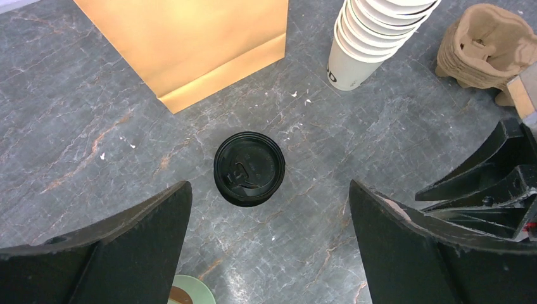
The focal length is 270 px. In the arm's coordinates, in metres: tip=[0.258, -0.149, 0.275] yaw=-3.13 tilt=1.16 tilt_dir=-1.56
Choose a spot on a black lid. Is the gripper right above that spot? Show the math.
Black lid: pixel (249, 158)
Going straight down, the gripper lands at: (269, 214)
Offset right in the picture ≈ -0.026 m
Offset up in the picture ≈ 0.071 m
Picture right, in the arm's axes = (cos(yaw), sin(yaw)) = (cos(-3.13), sin(-3.13)) = (-1.000, -0.012)
Picture up, in the arm's axes = (-sin(yaw), cos(yaw)) = (0.012, -1.000)
Move = offset right × picture right + offset up × picture up = -0.026 × (-1.000, -0.012) + 0.071 × (0.012, -1.000) = (0.027, -0.071) m
Goal = tip + move = (0.258, -0.149) + (0.027, -0.071) = (0.285, -0.220) m
Length of the move = √(0.027² + (-0.071)²) = 0.076 m
Lined up (within 0.02 m)? 0.076 ≥ 0.02, so no
